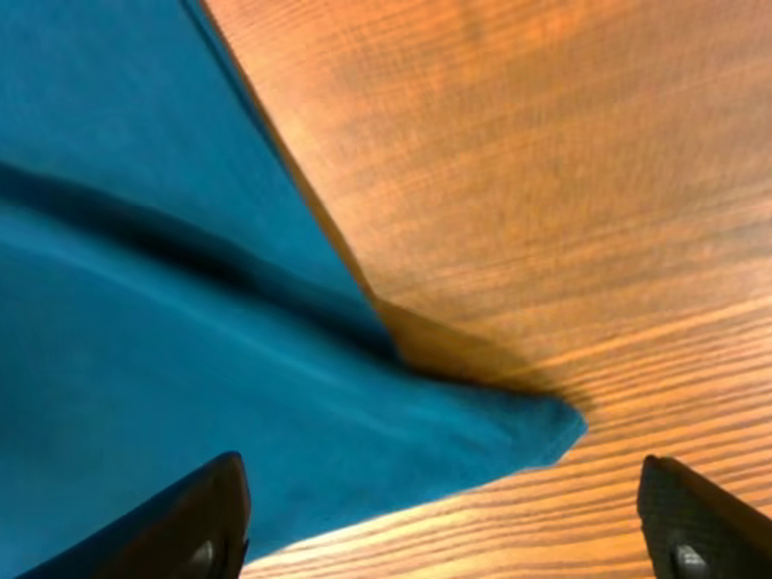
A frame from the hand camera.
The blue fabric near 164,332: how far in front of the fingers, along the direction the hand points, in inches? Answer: Around 5.6 inches.
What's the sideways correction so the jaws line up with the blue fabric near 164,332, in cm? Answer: 13.9 centimetres left.
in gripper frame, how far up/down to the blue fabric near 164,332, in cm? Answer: 5.1 centimetres down.
